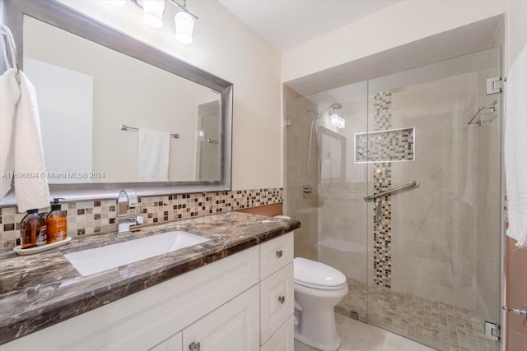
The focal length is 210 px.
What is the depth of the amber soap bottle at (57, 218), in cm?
79.9
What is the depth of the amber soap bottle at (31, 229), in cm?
74.6
